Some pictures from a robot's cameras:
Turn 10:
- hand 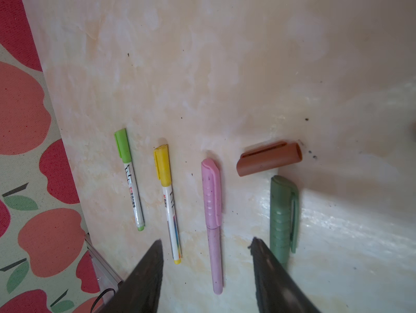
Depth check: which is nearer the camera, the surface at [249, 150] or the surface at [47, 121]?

surface at [249, 150]

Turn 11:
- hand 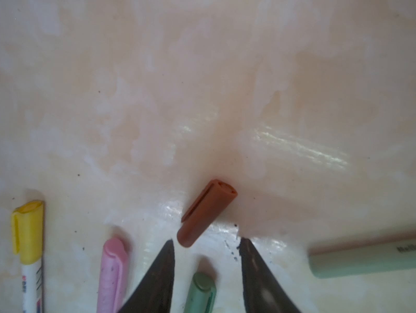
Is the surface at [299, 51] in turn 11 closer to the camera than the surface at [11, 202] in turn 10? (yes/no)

Yes.

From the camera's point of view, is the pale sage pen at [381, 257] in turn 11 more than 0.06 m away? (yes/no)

Yes.

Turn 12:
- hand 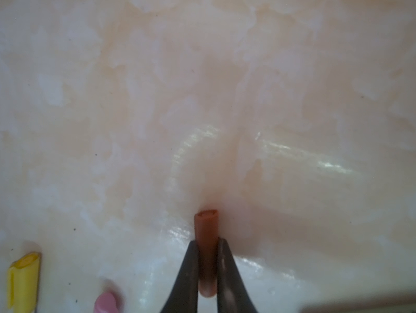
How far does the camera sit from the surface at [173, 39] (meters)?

0.085

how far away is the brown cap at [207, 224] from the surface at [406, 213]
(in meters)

0.093

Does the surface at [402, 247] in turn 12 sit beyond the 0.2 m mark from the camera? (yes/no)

No.

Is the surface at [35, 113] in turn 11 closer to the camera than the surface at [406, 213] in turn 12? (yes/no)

No.

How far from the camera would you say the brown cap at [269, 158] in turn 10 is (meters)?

0.110

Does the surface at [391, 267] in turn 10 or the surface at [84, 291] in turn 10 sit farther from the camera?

surface at [84, 291] in turn 10

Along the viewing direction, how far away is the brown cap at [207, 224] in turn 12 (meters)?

0.088

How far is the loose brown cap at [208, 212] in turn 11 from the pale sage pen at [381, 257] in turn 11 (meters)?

0.088

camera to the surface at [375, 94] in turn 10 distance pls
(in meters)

0.080

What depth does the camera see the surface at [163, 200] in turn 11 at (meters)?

0.106

